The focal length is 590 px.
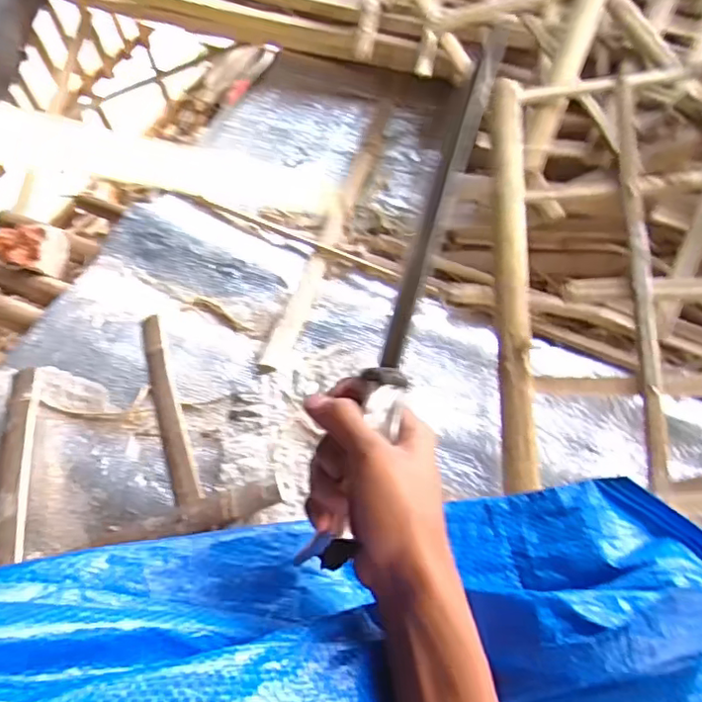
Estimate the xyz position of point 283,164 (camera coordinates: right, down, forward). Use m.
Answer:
(-0.110, -0.302, 0.959)

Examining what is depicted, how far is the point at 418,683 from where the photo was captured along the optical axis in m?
0.31

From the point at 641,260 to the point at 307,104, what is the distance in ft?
2.16

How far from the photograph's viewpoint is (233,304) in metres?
0.76

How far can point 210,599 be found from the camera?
0.35m

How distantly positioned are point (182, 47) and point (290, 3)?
2.319 feet

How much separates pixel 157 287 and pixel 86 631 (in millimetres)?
563

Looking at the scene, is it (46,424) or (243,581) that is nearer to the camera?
(243,581)

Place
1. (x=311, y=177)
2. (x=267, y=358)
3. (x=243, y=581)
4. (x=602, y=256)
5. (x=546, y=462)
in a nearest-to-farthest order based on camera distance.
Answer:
1. (x=243, y=581)
2. (x=546, y=462)
3. (x=267, y=358)
4. (x=602, y=256)
5. (x=311, y=177)

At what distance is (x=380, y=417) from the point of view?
360 mm

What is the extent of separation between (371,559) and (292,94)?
0.96 m

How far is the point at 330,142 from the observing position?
37.97 inches

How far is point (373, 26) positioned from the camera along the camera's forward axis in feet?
2.96

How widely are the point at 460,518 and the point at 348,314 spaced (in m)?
0.36

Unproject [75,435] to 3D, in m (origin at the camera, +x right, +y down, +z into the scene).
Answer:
(-0.306, 0.094, 0.658)

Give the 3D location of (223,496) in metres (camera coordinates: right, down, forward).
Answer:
(-0.107, 0.123, 0.500)

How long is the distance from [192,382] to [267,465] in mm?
208

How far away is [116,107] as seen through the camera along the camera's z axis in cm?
167.6

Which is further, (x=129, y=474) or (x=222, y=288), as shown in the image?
(x=222, y=288)

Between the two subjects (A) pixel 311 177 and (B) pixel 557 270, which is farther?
(A) pixel 311 177

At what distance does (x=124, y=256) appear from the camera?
80.8 cm

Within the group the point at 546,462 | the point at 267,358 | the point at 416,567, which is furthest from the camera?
the point at 267,358

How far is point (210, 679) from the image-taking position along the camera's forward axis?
0.916 feet
